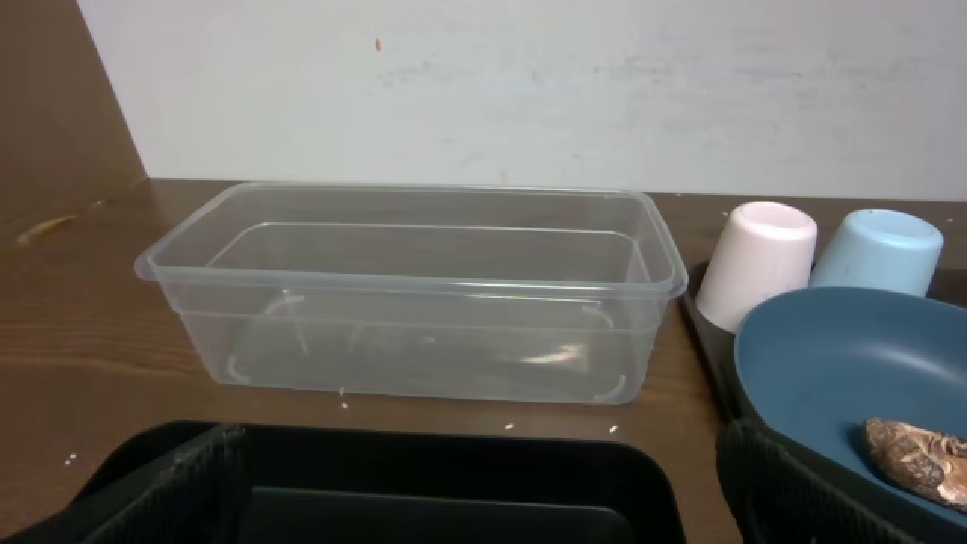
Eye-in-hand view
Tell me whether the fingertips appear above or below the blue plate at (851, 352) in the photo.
below
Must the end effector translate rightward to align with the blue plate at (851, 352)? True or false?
true
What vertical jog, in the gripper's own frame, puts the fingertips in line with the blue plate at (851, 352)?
12.0 cm down
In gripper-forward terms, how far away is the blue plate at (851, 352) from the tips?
about 20.0 cm
